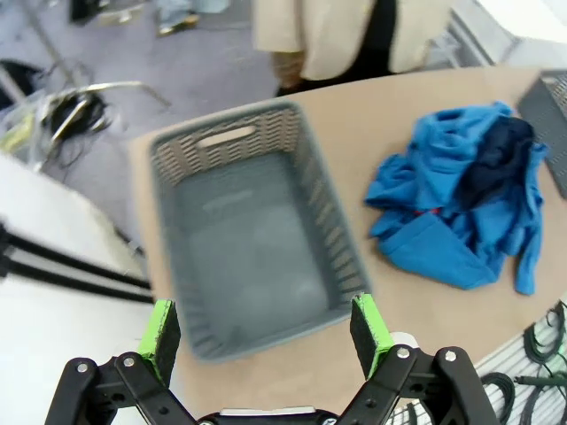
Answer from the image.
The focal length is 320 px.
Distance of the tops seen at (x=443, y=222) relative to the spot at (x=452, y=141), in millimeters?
120 millimeters
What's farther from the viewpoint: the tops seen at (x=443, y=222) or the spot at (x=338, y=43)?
the spot at (x=338, y=43)
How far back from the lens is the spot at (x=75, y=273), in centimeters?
40.0 centimeters
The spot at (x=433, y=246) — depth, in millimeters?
450 millimeters
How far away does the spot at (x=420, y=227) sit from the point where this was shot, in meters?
0.442 meters
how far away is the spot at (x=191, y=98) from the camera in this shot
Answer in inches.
63.0 inches
